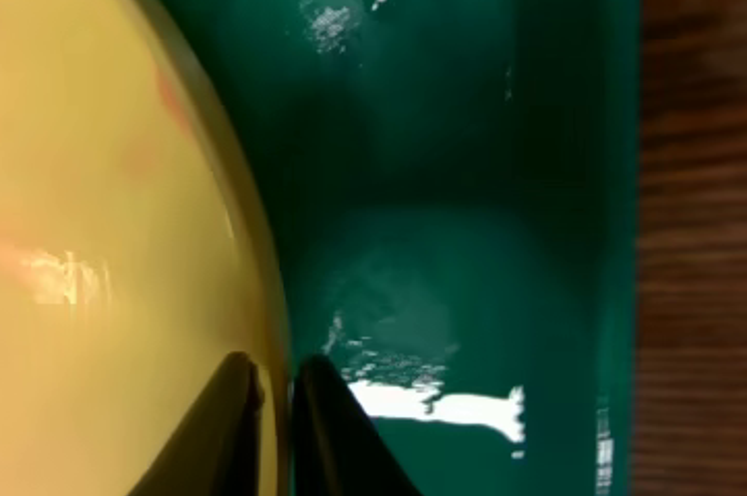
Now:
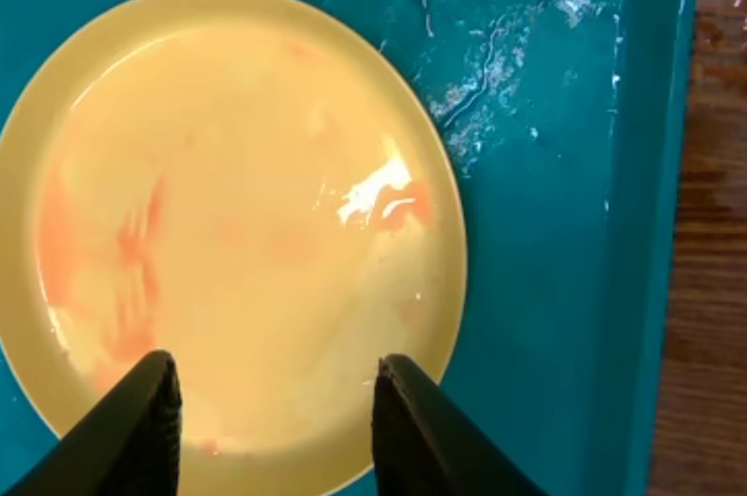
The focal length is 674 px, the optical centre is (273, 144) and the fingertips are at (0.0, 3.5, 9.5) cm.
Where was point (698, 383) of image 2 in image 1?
[695, 378]
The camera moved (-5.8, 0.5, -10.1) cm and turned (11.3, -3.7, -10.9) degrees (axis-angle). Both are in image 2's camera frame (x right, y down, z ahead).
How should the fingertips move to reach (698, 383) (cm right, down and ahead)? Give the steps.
Match in image 1: (695, 378)
Lens distortion: small
With the camera's turn undone = (695, 378) rotated by (-11.3, 3.7, 10.9) degrees = (736, 651)
Parallax in y = 651 - 383 = 268 px
Pixels from centre = 651 - 144 = 507 px
Depth = (focal length * move down - pixels from centre * move ahead) / parallax = (674 * 0.5 - 507 * (-10.1)) / 268 = (337 - (-5120.7)) / 268 = 5457.7 / 268 = 20.4 cm
Right of the camera ~ 13.0 cm
Down from the camera ~ 7.3 cm
From the fingertips = (right, down, depth) - fingertips = (13.0, 7.3, 20.4) - (0.0, 3.5, 9.5) = (13.0, 3.8, 10.9) cm
Between the fingers? no
